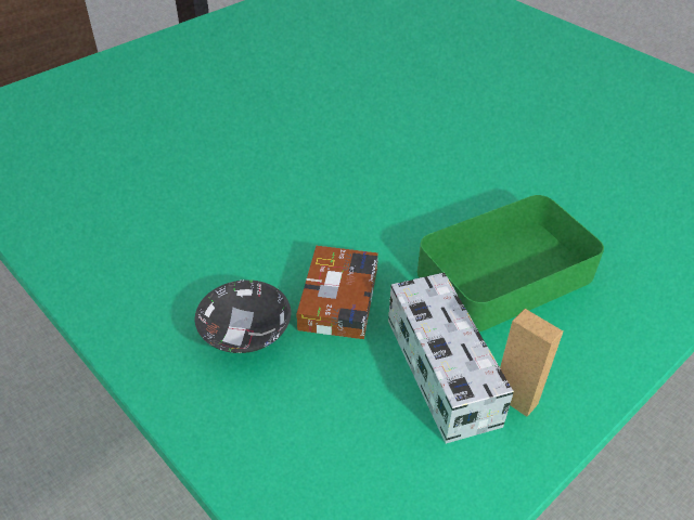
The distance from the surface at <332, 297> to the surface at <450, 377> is 19.5 cm.
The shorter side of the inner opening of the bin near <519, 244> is 13.2 cm.
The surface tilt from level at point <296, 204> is 0 degrees.
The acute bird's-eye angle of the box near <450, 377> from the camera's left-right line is 72 degrees.
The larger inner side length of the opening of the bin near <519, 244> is 21.0 cm.
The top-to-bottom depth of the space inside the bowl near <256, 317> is 3.1 cm.
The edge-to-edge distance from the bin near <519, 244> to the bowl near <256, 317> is 18.3 cm.
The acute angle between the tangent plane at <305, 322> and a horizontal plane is 90 degrees.
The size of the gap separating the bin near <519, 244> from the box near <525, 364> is 7.8 cm.
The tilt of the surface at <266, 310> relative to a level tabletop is 38 degrees.
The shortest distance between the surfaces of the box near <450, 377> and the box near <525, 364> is 0.9 cm.
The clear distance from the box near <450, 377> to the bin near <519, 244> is 0.8 cm.
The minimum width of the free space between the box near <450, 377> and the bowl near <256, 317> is 12.0 cm.
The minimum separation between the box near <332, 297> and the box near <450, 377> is 2.6 cm.
